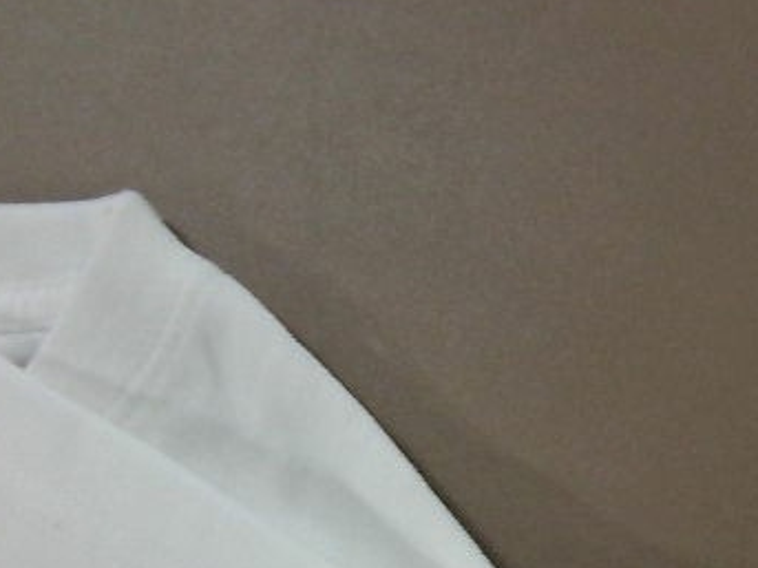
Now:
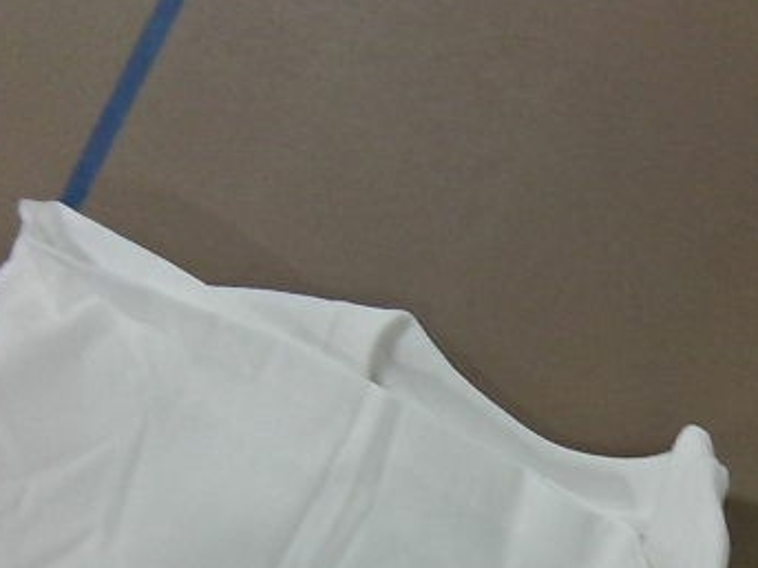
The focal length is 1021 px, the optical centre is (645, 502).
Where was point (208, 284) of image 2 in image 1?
out of view
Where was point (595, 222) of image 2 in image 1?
[538, 72]
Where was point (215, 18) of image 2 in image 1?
out of view
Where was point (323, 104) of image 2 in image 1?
out of view
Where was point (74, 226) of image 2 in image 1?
out of view
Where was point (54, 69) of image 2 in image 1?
out of view
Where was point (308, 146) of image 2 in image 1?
out of view
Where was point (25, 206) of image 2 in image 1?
out of view
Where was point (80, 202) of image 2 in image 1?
out of view
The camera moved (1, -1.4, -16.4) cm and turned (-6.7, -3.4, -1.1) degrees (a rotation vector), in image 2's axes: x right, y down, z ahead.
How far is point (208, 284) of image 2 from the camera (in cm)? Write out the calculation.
Match in image 1: out of view, so can't triangulate
Estimated depth ≈ 38.9 cm
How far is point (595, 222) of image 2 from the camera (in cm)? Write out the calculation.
Match in image 1: (538, 72)
Lens distortion: small
Without the rotation = (538, 72) rotated by (6.7, 3.4, 1.1) degrees = (604, -76)
Parallax in y = -76 - 222 = -298 px
Pixels from centre = -76 - 502 = -578 px
Depth = (focal length · move down - pixels from centre · move ahead) / parallax = (1021 · (-1.4) - (-578) · (-16.4)) / (-298) = (-1429.4 - 9479.2) / (-298) = -10908.6 / (-298) = 36.6 cm
